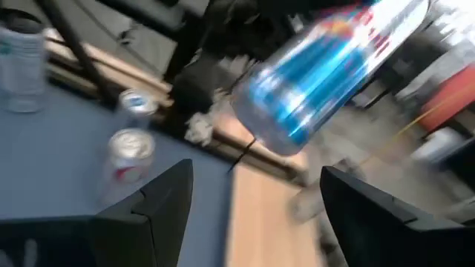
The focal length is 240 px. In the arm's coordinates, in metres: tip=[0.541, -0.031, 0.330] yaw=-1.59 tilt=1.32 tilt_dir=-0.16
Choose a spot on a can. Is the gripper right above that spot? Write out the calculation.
Can: at (319, 74)
Where the gripper would land: below the picture
Gap right in the picture ≈ 0.018 m
Gap up in the picture ≈ 0.056 m
Picture right, in the arm's axes = (cos(yaw), sin(yaw)) = (cos(-1.59), sin(-1.59)) = (-0.019, -1.000)
Picture up, in the arm's axes = (-sin(yaw), cos(yaw)) = (1.000, -0.019)
Move = gap right × picture right + gap up × picture up = 0.018 × (-0.019, -1.000) + 0.056 × (1.000, -0.019) = (0.056, -0.019) m
Goal = tip + move = (0.541, -0.031) + (0.056, -0.019) = (0.597, -0.050) m
Distance to move = √(0.056² + (-0.019)²) = 0.059 m
Lined up (within 0.02 m)? 0.059 ≥ 0.02, so no
